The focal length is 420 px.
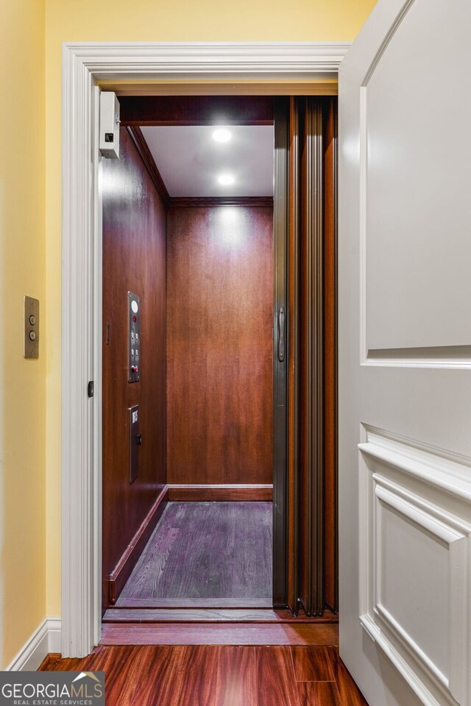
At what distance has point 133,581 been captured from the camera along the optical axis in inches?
76.5

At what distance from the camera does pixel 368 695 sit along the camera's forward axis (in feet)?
3.82

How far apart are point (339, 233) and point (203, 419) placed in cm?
225

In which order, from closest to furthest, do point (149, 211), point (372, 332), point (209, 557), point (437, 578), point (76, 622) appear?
point (437, 578)
point (372, 332)
point (76, 622)
point (209, 557)
point (149, 211)

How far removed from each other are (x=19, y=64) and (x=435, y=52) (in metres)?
1.13

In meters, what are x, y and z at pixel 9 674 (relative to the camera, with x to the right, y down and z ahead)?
(-0.62, 0.88, 1.14)

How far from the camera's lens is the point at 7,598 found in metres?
1.16

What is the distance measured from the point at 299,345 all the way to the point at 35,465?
1032 mm

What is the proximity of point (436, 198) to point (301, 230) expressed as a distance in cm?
81

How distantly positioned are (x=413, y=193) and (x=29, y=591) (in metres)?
1.55

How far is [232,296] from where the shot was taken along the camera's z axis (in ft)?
11.0

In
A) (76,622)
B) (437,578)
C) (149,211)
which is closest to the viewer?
(437,578)

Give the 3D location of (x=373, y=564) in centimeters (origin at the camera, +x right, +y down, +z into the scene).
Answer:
(38, 58, 114)

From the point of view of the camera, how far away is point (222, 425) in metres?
3.33

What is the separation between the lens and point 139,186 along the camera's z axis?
244 cm

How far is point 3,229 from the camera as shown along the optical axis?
116cm

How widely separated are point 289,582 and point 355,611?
1.38 ft

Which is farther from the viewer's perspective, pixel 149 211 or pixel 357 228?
pixel 149 211

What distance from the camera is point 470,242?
0.80 meters

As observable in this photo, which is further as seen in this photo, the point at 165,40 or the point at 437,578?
the point at 165,40

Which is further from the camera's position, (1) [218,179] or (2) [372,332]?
(1) [218,179]

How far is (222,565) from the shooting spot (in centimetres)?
212

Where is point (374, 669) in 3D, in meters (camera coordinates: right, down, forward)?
(0.37, 0.85, 1.13)
